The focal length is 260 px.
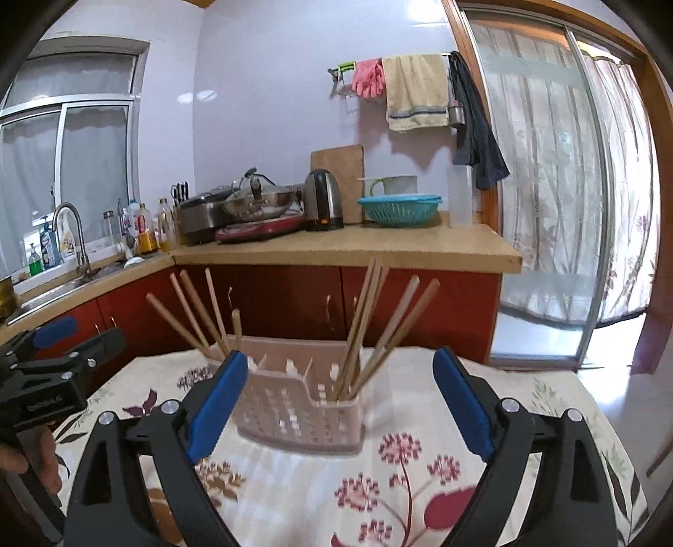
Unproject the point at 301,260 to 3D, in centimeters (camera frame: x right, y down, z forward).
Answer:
(-9.1, -5.8, 62.6)

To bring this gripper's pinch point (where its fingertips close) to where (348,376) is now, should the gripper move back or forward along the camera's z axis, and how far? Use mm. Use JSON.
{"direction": "forward", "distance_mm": 149}

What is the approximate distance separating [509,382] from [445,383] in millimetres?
377

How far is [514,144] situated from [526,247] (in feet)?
1.745

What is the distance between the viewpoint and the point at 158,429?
5.8 centimetres

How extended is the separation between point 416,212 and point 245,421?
2.441 ft

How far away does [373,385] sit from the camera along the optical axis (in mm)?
419

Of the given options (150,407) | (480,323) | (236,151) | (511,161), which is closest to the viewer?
(150,407)

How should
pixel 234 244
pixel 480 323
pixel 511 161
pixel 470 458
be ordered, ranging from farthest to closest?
1. pixel 511 161
2. pixel 234 244
3. pixel 480 323
4. pixel 470 458

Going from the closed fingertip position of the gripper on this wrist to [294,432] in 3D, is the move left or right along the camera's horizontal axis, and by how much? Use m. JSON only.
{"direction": "left", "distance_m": 0.056}

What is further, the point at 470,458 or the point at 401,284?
the point at 401,284

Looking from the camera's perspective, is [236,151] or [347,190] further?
[236,151]

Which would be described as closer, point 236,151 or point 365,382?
point 365,382

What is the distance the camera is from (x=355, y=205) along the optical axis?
103.8 cm

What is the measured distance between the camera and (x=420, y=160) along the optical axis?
0.941 metres

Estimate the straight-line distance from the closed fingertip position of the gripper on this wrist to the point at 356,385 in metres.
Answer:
0.157

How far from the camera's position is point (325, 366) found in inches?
11.83

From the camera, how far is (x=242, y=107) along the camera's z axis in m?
1.164

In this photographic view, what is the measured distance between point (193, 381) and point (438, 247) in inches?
22.98

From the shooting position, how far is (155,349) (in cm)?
79.8

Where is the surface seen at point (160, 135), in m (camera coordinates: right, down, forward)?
(-1.142, -0.946, 1.145)

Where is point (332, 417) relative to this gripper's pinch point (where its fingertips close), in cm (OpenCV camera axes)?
(-0.9, 11.0, 12.6)

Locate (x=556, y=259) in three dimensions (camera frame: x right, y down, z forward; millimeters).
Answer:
(1149, -127, 997)

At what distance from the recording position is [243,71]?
42.49 inches

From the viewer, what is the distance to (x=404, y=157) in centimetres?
96.5

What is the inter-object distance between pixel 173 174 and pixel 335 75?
3.818 ft

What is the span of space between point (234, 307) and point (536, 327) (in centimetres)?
150.1
